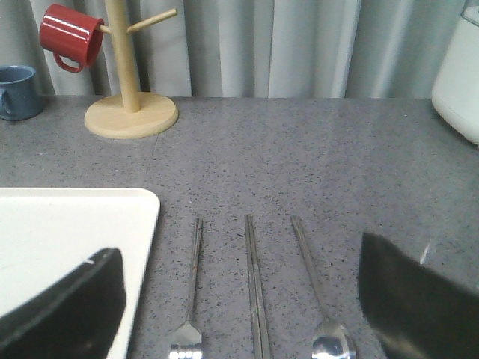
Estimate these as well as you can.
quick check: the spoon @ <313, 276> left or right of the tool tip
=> right
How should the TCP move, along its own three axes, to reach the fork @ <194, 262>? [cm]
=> left by 4.7 cm / down by 14.4 cm / forward by 21.6 cm
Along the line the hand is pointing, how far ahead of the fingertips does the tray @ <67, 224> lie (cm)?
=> around 26.2 cm
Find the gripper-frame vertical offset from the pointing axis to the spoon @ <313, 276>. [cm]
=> down by 15.2 cm
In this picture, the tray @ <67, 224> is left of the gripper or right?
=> left
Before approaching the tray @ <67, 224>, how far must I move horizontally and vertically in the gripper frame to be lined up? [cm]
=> left by 19.2 cm / down by 12.8 cm
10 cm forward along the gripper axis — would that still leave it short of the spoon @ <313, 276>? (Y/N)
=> Y
